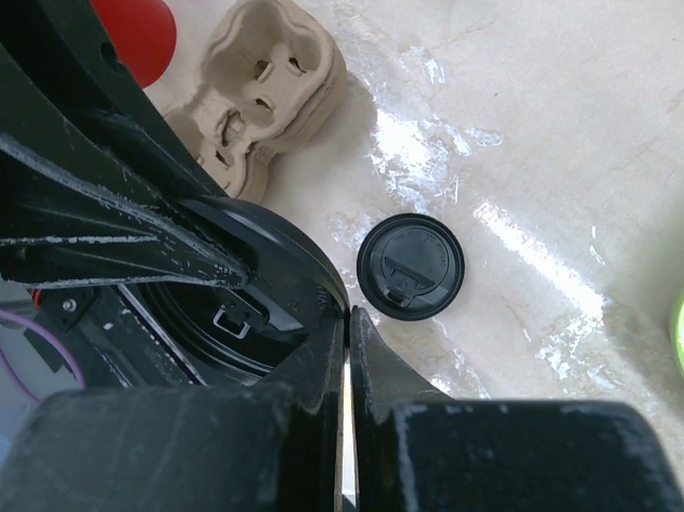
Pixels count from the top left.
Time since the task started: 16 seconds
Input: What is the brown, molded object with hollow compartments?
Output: A cardboard cup carrier
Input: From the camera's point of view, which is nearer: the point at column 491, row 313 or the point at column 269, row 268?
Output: the point at column 269, row 268
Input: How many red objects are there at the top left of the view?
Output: One
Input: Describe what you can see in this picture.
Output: A black gripper holds a black plastic lid above a pale, shiny surface, with another black lid, a brown molded cup carrier, a red object and part of something green nearby.
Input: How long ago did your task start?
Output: 16 seconds ago
